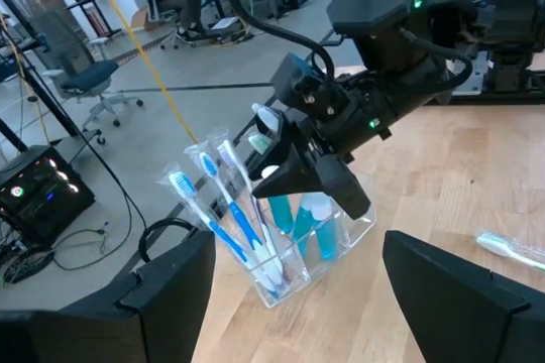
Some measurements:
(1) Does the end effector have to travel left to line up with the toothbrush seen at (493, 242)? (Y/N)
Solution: N
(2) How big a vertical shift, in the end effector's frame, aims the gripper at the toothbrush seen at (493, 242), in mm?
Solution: Estimate: 126 millimeters down.
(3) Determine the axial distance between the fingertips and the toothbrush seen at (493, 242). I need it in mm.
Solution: About 218 millimeters.
